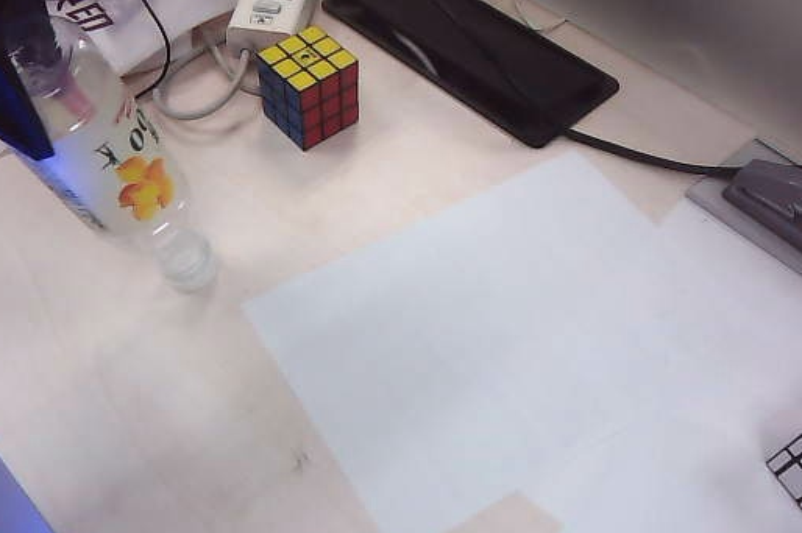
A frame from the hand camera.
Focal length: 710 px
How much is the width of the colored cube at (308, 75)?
88 mm
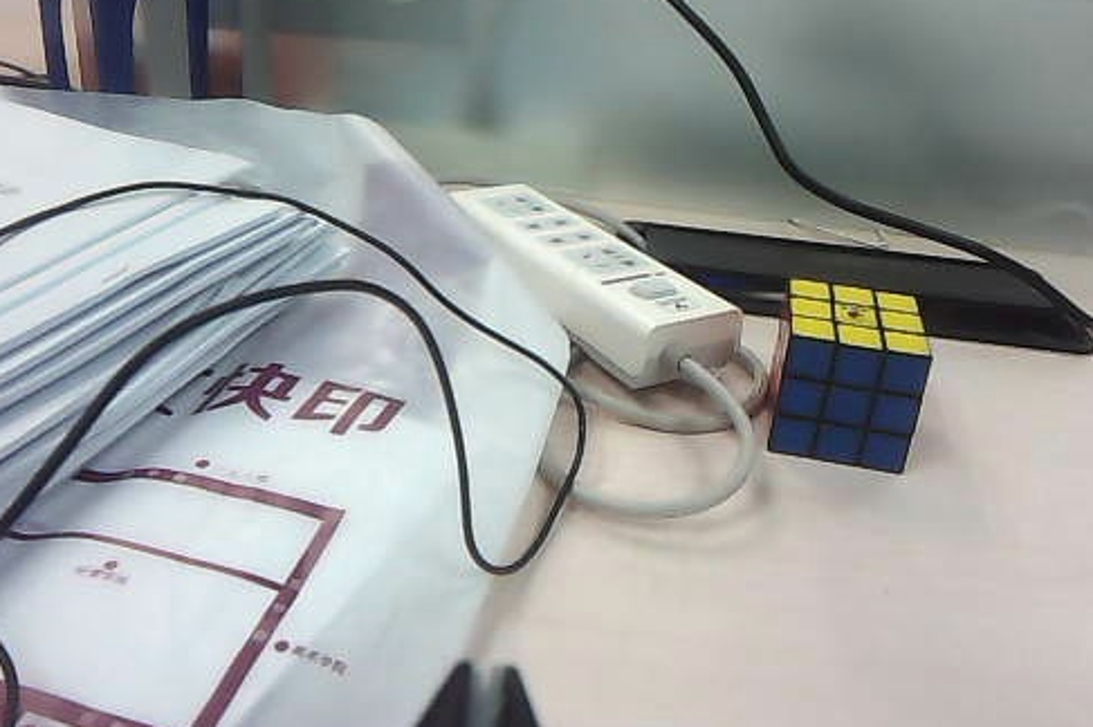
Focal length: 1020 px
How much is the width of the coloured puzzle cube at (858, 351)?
58 mm
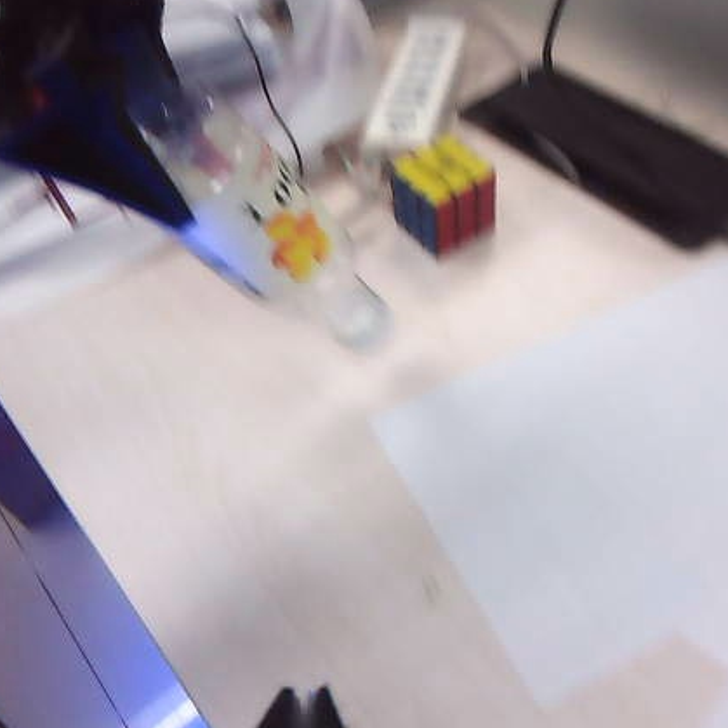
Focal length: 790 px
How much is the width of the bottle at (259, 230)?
60 mm
